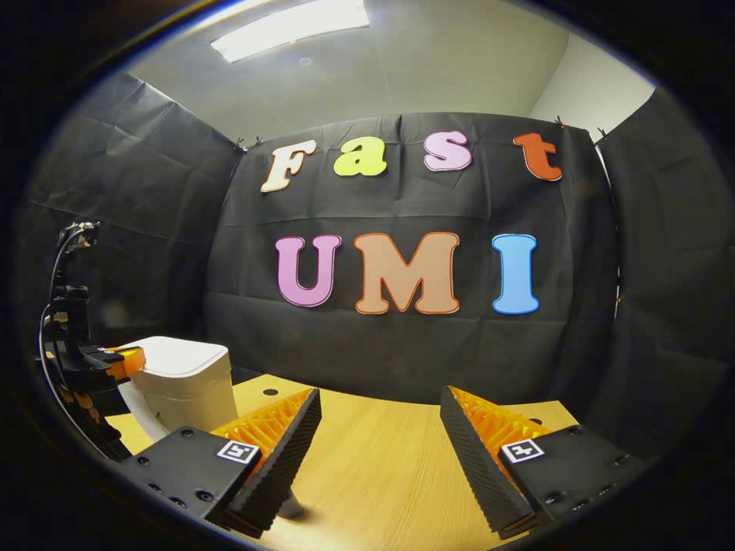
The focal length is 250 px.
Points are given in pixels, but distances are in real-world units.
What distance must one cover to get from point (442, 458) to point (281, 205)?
1226 mm

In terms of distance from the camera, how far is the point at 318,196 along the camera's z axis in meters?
1.036

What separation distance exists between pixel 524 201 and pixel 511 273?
1.002ft

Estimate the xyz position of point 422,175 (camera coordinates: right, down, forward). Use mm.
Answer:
(206, -445, 896)

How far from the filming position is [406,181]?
0.914m

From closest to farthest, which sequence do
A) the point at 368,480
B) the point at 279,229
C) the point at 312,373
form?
the point at 368,480 < the point at 312,373 < the point at 279,229

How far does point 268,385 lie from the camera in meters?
0.775

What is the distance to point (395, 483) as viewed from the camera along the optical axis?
1.021 ft

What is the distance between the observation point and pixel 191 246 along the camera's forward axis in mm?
1077

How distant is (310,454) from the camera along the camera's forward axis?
0.400m

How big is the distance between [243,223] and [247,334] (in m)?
0.631

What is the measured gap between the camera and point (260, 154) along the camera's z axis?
125.8 centimetres

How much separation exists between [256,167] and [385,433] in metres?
1.533

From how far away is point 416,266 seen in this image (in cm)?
83.8

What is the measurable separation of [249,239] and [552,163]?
1.380 meters

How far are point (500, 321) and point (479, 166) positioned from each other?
0.645 metres

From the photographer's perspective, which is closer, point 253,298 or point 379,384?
point 379,384

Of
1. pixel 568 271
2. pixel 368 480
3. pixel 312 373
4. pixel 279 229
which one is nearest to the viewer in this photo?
pixel 368 480

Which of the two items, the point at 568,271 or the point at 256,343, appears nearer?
the point at 568,271

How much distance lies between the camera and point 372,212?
0.933 m

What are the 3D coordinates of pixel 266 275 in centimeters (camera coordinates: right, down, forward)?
(-43.6, -1.1, 103.6)

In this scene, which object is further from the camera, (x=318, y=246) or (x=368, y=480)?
(x=318, y=246)

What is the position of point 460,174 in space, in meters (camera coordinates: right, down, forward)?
(0.343, -0.440, 0.840)
